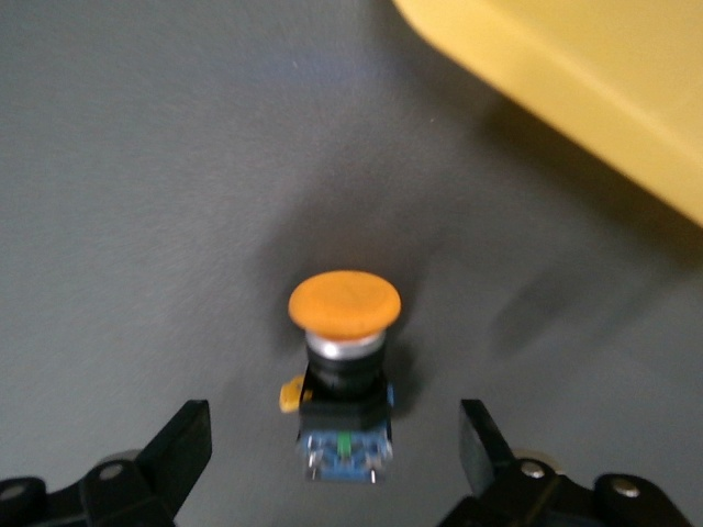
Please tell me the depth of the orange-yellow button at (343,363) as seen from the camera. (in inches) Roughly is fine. roughly 6 in
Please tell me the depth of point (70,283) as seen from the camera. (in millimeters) roughly 172 mm
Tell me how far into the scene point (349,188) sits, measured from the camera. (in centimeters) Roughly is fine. roughly 16 cm
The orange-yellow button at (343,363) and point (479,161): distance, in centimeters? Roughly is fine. roughly 9 cm
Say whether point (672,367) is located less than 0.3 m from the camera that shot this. yes
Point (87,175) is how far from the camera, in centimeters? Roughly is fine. roughly 16 cm
